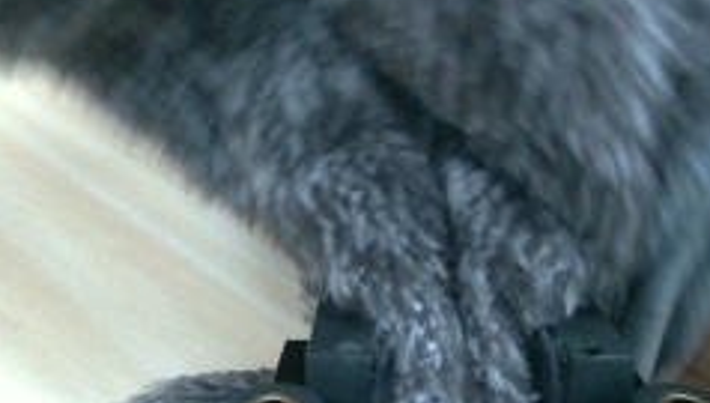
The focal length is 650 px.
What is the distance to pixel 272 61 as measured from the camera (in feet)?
0.30

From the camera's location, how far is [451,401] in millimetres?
76

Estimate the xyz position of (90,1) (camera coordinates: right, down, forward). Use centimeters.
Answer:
(-3.4, -2.6, 8.8)

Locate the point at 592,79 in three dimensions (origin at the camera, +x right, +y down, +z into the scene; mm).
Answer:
(30, -15, 82)

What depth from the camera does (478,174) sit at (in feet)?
0.30

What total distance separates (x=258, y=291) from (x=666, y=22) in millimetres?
114

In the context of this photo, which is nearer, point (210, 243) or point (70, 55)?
point (70, 55)

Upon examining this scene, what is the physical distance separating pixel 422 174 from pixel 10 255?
12.6cm

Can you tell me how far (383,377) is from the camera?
79 millimetres

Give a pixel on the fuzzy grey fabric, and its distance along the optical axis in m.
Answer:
(457, 204), 0.089 m

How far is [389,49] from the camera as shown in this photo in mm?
90

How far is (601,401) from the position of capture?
0.07m

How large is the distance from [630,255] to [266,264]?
10.0cm

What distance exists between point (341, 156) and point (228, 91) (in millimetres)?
19

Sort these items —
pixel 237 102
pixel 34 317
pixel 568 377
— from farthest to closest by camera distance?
pixel 34 317
pixel 237 102
pixel 568 377

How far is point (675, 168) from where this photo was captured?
0.287 feet

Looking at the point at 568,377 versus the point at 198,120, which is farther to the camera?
the point at 198,120

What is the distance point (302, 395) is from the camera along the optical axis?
0.07 m
